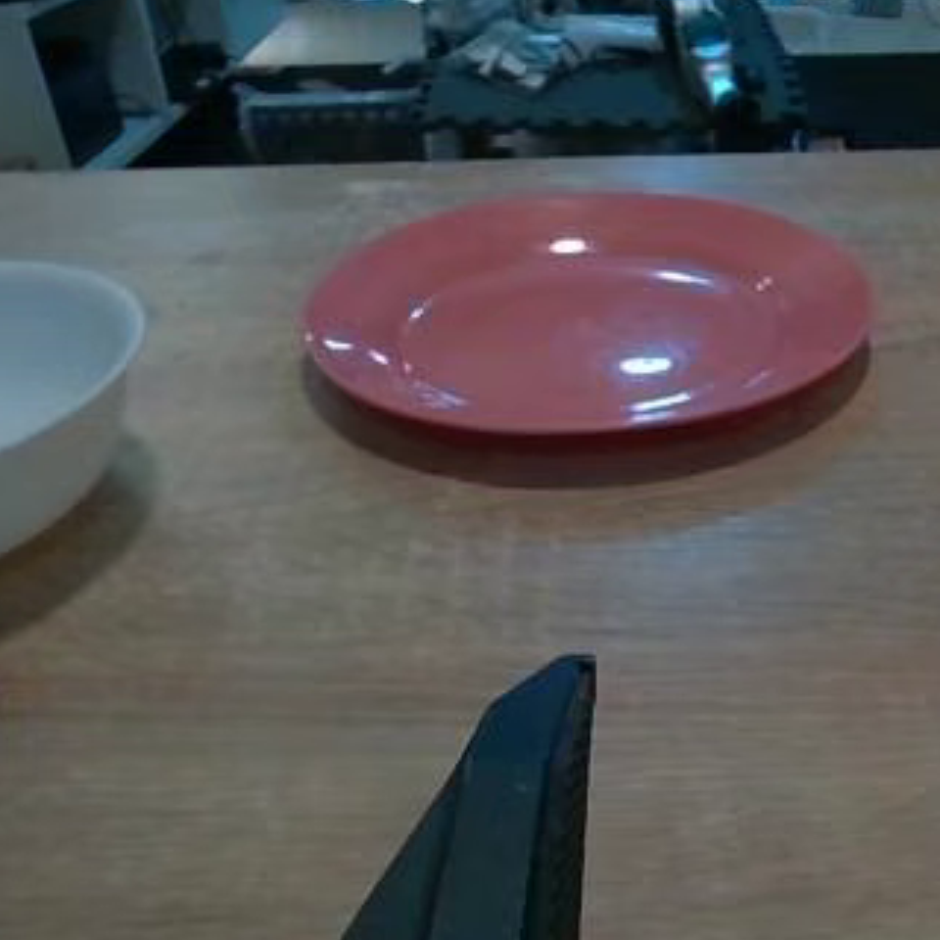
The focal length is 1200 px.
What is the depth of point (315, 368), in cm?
41.3
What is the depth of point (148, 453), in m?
0.368
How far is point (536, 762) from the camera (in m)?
0.085
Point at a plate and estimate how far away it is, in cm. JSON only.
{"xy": [541, 315], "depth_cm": 44.1}
